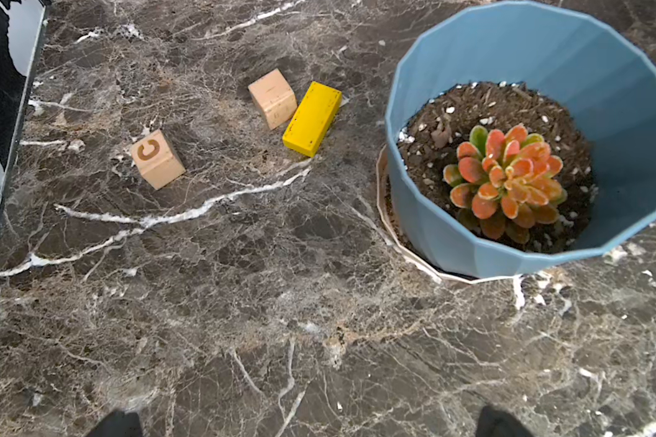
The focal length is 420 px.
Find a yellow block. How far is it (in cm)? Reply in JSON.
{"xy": [312, 121], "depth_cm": 35.1}
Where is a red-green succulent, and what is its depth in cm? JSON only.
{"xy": [502, 180], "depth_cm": 22.7}
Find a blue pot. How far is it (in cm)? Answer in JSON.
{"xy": [543, 46], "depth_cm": 24.5}
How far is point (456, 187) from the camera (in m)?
0.24
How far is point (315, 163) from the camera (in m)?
0.35
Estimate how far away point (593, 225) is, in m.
0.23
